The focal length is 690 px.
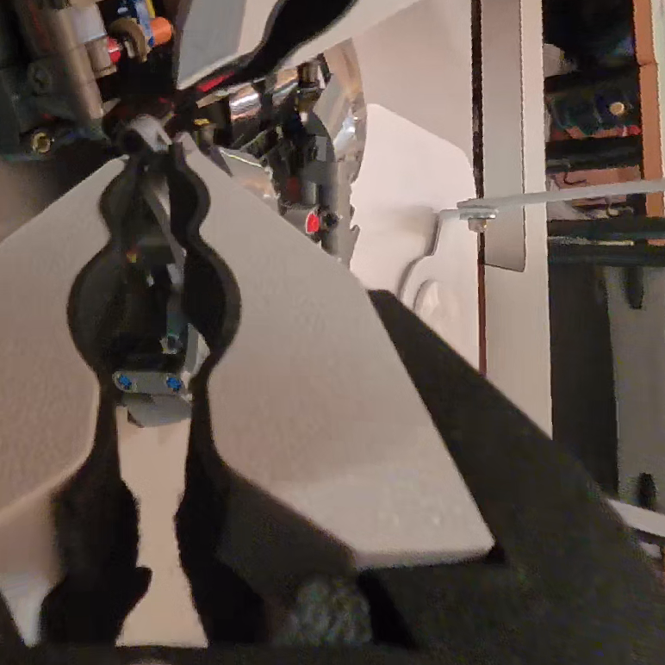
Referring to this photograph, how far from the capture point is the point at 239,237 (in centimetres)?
10.4

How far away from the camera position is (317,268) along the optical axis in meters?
0.102

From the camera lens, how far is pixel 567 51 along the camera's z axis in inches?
81.66

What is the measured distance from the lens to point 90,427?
7.3 centimetres

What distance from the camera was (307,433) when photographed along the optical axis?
0.079 metres

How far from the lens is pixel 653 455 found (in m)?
1.311

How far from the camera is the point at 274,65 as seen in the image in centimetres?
14.5
